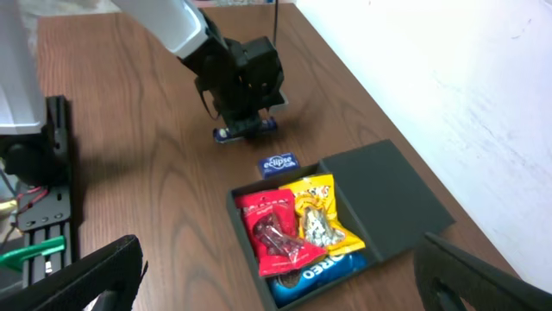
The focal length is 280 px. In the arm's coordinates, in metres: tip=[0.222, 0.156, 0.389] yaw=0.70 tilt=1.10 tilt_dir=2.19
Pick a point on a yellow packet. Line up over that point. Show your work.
Yellow packet: pixel (323, 231)
Spot straight below the gripper: below the picture
Offset right in the picture ~ 0.134 m
Offset up in the picture ~ 0.154 m
Picture right, in the arm's axes = (cos(yaw), sin(yaw)) = (cos(0.70), sin(0.70)) = (0.765, 0.644)
Picture up, in the arm's axes = (-sin(yaw), cos(yaw)) = (-0.644, 0.765)
Move = offset right * picture right + offset up * picture up = 0.134 * (0.765, 0.644) + 0.154 * (-0.644, 0.765) = (0.003, 0.204) m
New position = tip + move = (0.222, 0.156) + (0.003, 0.204) = (0.225, 0.360) m
Distance to move = sqrt(0.003**2 + 0.204**2) = 0.204 m
Already lined up (within 0.02 m)? 0.204 >= 0.02, so no
